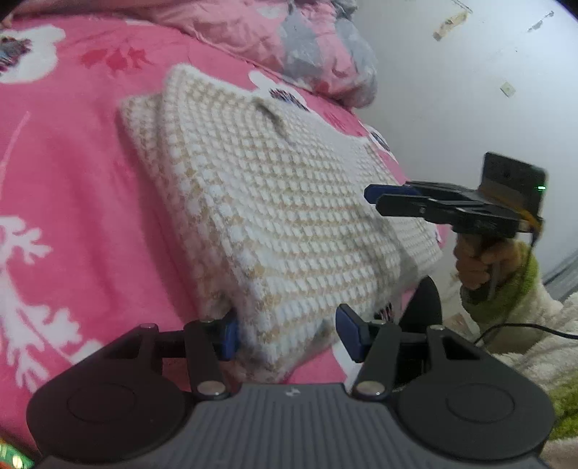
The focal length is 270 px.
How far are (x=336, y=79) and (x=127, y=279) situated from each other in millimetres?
872

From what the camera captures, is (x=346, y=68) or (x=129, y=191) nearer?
(x=129, y=191)

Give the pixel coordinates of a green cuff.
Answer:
[504,298]

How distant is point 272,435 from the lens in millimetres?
45

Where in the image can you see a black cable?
[516,324]

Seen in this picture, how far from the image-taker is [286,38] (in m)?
0.581

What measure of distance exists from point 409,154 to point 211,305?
1787mm

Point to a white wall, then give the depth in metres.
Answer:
[470,90], 1.229 metres

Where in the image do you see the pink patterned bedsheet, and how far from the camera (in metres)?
[72, 173], 0.143 metres

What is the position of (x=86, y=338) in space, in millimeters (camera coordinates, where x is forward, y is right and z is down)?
(102, -104, 47)

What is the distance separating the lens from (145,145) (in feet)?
0.580

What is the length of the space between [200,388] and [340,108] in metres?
1.017

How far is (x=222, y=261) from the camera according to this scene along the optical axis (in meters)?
0.144

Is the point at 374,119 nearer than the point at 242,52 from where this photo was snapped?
No

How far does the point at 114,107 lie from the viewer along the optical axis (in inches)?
7.99

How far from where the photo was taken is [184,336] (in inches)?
3.48

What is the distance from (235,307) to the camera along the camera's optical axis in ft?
0.459

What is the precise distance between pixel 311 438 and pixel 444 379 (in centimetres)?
4.0

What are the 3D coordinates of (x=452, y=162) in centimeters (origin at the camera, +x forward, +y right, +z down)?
(143.9, 104.0, -54.1)

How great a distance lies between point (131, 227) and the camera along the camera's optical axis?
0.522 ft
